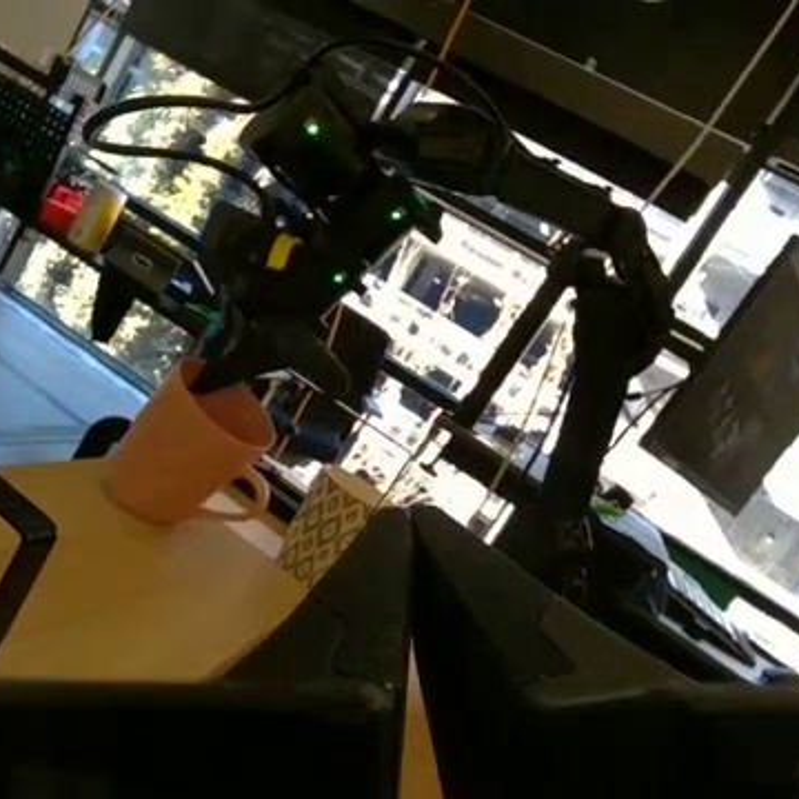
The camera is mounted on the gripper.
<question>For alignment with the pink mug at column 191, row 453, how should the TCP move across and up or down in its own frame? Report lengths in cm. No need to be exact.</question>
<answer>11 cm left and 15 cm down.</answer>
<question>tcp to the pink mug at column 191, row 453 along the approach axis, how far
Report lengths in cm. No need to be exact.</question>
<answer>37 cm.</answer>
